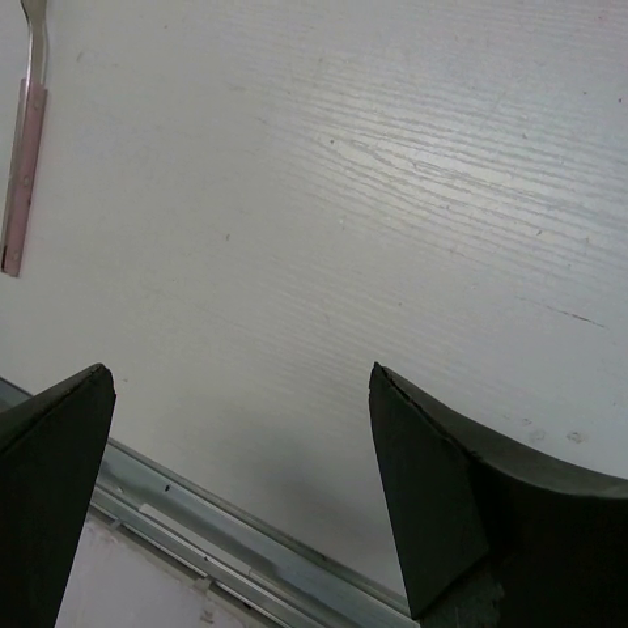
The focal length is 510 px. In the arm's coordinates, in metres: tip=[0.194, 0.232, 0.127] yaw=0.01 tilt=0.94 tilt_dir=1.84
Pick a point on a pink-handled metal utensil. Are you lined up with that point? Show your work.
Pink-handled metal utensil: pixel (33, 92)
Going straight down, the gripper lands at: (326, 355)
Gap right in the picture: about -0.176 m
Gap up in the picture: about 0.155 m
Picture right, in the arm's axes = (cos(yaw), sin(yaw)) = (cos(0.01), sin(0.01)) = (1.000, 0.010)
Picture up, in the arm's axes = (-sin(yaw), cos(yaw)) = (-0.010, 1.000)
Move = gap right * picture right + gap up * picture up = -0.176 * (1.000, 0.010) + 0.155 * (-0.010, 1.000) = (-0.178, 0.153) m
New position = tip + move = (0.194, 0.232) + (-0.178, 0.153) = (0.016, 0.385) m
Distance to move = sqrt((-0.178)^2 + 0.153^2) = 0.235 m
Lined up (within 0.02 m)? 0.235 >= 0.02, so no
